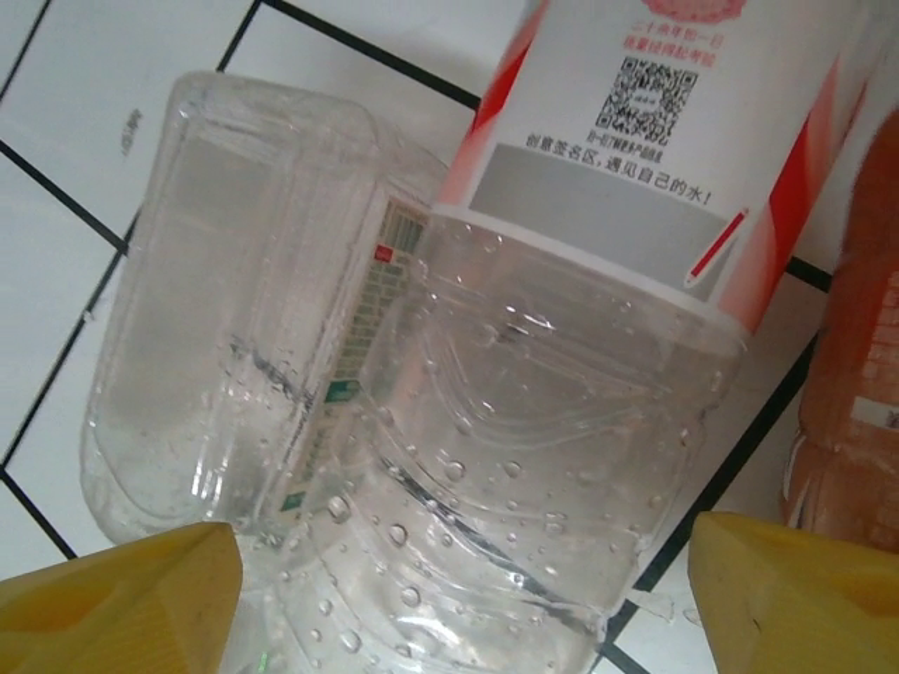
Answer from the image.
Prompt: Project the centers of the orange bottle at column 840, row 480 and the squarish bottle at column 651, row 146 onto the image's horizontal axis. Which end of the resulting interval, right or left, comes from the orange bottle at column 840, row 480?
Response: Right.

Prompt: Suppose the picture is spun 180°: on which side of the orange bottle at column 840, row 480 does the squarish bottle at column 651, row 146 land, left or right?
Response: Right.

